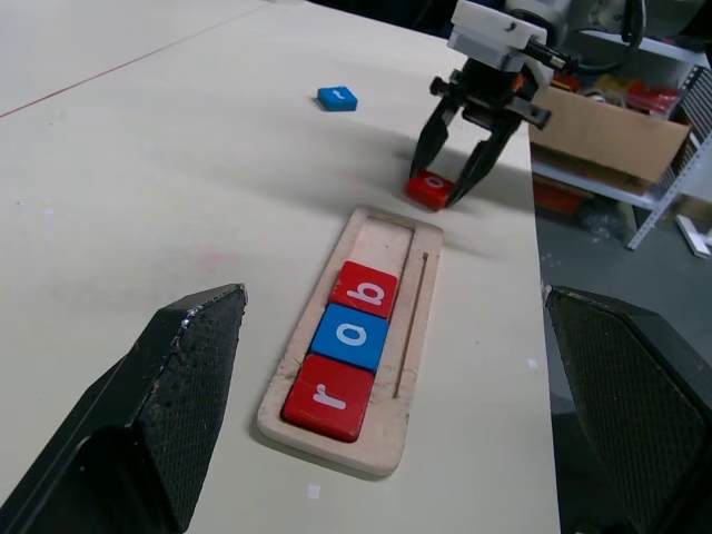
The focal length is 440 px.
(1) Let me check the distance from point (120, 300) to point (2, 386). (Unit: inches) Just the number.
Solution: 2.3
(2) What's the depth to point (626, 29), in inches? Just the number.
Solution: 11.1
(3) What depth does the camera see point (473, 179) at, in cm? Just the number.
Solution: 32.8
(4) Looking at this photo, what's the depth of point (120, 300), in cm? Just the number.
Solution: 21.4
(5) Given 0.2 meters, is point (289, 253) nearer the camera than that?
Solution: no
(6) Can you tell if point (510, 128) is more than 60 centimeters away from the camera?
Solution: no
